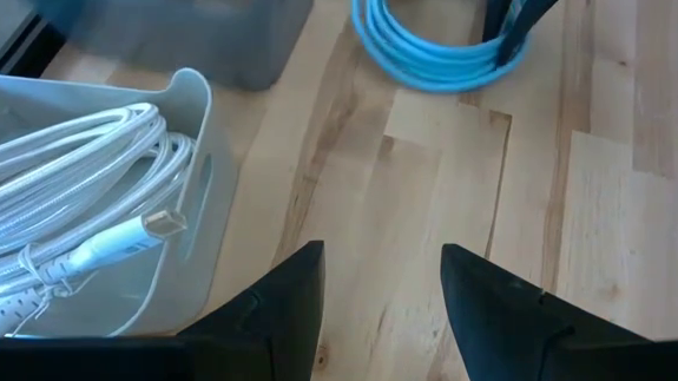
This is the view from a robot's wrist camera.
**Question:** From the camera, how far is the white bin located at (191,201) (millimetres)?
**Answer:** 189

